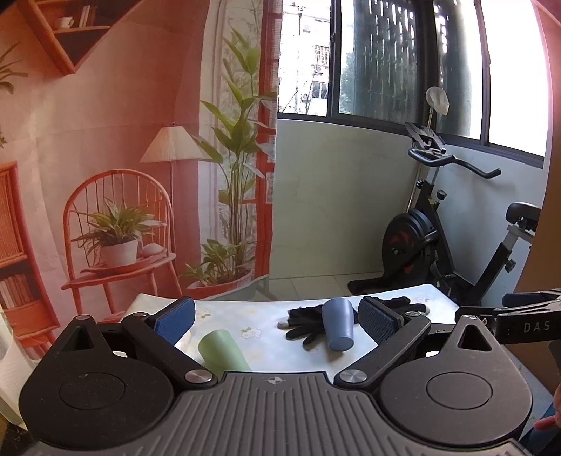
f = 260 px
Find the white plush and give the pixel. There isn't a white plush in this view.
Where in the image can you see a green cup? (220, 353)
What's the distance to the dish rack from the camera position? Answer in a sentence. I can't see the dish rack here.
